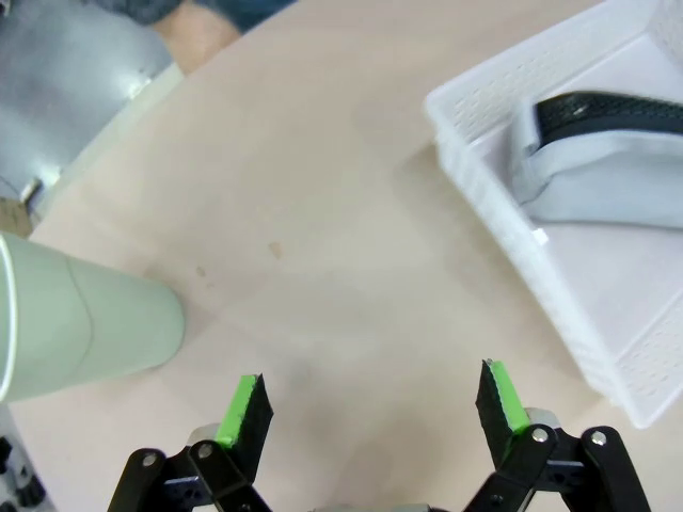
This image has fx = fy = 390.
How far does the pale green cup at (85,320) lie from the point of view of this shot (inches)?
6.4 inches

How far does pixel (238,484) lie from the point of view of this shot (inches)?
3.2 inches

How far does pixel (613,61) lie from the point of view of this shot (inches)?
9.7 inches

